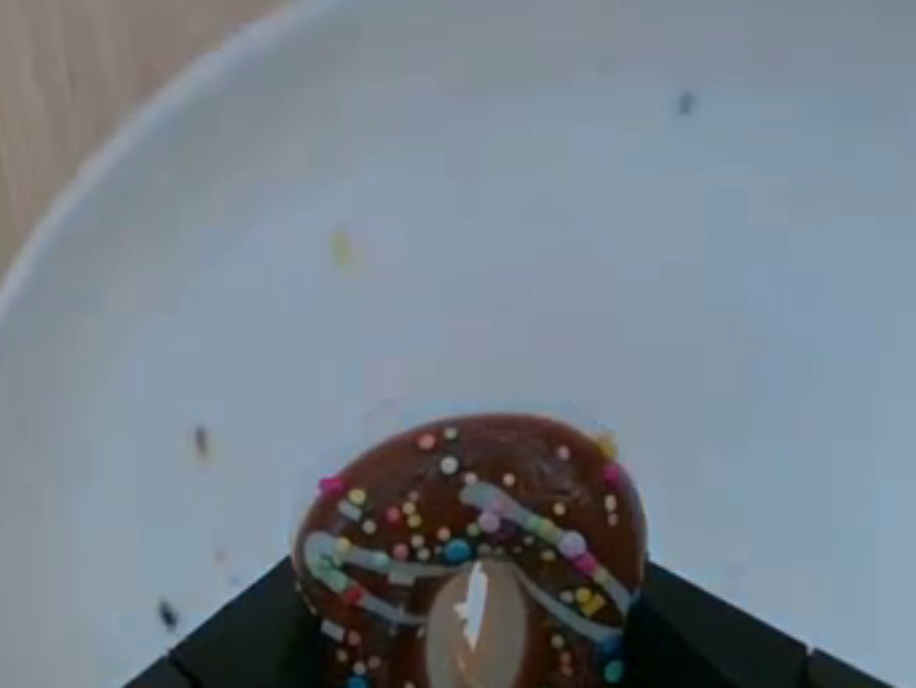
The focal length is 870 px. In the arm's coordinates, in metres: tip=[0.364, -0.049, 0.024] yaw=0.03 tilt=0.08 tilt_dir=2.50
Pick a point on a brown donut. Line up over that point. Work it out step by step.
Brown donut: pixel (470, 630)
Going straight down, the gripper lands at: (448, 569)
Offset right in the picture ≈ 0.001 m
Offset up in the picture ≈ 0.005 m (measured in the arm's xy plane; from this camera angle, the point appears below the landing spot)
Picture right, in the arm's axes = (cos(yaw), sin(yaw)) = (cos(0.03), sin(0.03)) = (1.000, 0.030)
Picture up, in the arm's axes = (-sin(yaw), cos(yaw)) = (-0.030, 1.000)
Move = offset right × picture right + offset up × picture up = 0.001 × (1.000, 0.030) + 0.005 × (-0.030, 1.000) = (0.001, 0.005) m
Goal = tip + move = (0.364, -0.049) + (0.001, 0.005) = (0.365, -0.044) m
Distance to move = √(0.001² + 0.005²) = 0.005 m
Lined up already (within 0.02 m)? 0.005 < 0.02, so yes
